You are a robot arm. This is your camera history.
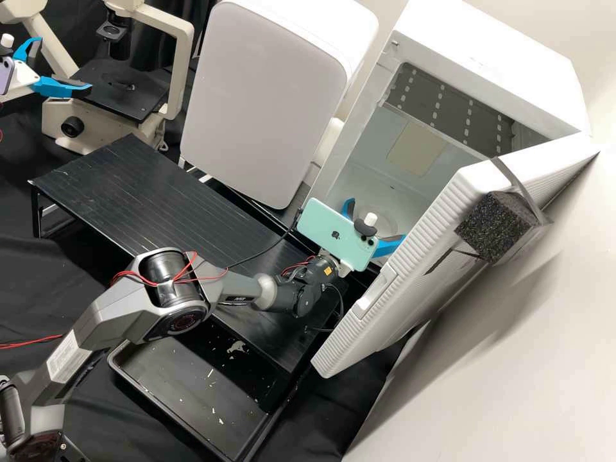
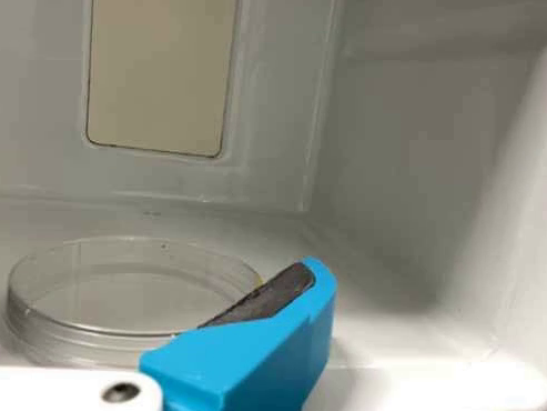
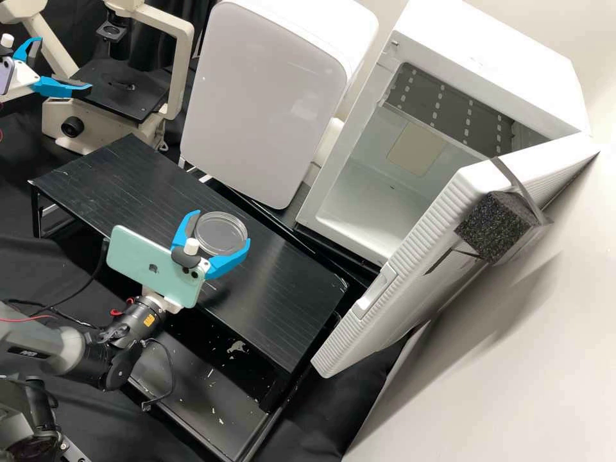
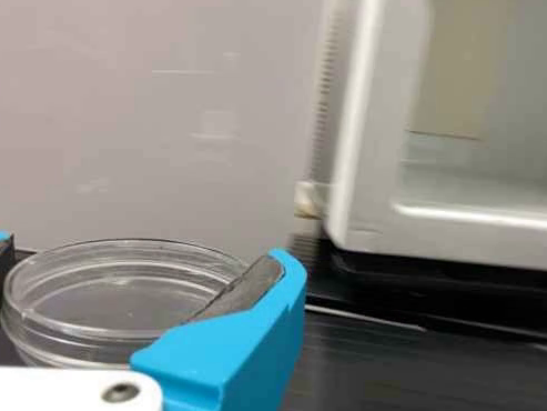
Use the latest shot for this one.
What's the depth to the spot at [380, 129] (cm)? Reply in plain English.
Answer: I'd estimate 34.1 centimetres.
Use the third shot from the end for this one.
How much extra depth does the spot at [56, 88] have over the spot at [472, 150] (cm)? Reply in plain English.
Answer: by 10.7 centimetres
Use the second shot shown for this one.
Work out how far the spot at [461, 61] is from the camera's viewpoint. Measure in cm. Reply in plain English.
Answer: Roughly 24.0 centimetres.
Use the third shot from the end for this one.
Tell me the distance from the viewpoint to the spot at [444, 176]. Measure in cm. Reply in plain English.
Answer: Maybe 24.2 centimetres.
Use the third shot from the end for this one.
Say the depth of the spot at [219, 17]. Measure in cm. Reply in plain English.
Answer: 34.4 centimetres, roughly.
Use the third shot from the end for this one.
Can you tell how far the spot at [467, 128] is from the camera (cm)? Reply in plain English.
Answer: Approximately 22.9 centimetres.
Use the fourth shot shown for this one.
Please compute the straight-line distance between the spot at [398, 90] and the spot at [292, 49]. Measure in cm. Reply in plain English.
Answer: About 7.9 centimetres, straight-line.
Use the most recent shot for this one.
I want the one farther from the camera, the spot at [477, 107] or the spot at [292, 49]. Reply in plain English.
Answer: I think the spot at [477, 107].
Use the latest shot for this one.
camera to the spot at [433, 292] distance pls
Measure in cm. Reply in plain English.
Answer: Maybe 36.0 centimetres.
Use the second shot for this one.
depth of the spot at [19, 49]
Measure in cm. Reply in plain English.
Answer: It's about 32.2 centimetres away.
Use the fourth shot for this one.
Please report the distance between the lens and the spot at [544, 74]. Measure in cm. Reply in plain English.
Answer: That's 58.6 centimetres.
